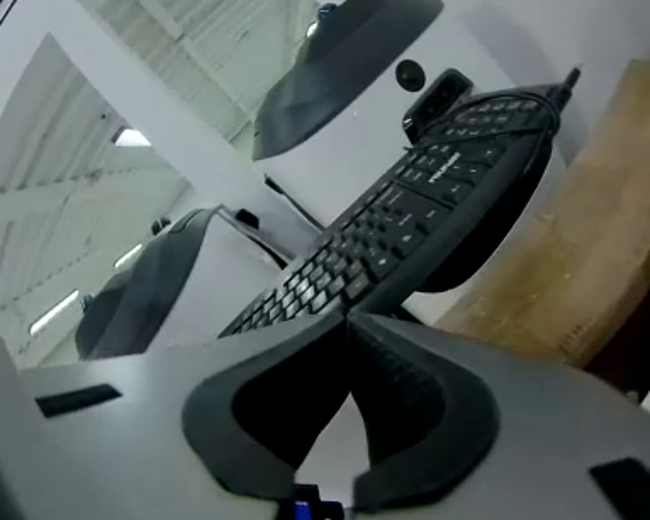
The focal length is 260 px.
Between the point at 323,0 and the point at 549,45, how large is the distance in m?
0.969

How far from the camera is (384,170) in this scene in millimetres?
370

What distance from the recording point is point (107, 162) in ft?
8.055

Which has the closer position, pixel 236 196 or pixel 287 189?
pixel 287 189

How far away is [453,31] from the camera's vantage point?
30.0 cm

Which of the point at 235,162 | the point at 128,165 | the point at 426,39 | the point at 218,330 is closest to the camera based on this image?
the point at 426,39

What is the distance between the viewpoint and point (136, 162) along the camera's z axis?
3008 mm

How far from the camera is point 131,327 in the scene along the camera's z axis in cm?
39.9

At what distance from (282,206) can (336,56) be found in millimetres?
825

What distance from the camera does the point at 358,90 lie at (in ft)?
1.030

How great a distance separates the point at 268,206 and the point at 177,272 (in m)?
0.704

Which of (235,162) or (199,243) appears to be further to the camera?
(235,162)

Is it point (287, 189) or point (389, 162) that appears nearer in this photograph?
point (389, 162)

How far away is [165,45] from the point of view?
5.827 ft

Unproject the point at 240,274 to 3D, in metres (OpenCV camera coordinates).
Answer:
(-0.168, 0.032, 0.513)

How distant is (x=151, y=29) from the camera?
4.794 feet

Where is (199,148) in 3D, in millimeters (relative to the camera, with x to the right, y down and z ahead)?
(-557, -455, 986)

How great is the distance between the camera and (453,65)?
315mm

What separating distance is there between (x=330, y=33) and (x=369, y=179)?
0.787 feet

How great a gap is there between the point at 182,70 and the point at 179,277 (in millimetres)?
3286

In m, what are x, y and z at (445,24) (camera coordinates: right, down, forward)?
(0.209, -0.396, 0.293)

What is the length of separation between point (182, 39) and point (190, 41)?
6.12 inches

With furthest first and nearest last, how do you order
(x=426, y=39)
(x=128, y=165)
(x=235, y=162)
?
(x=128, y=165) > (x=235, y=162) > (x=426, y=39)
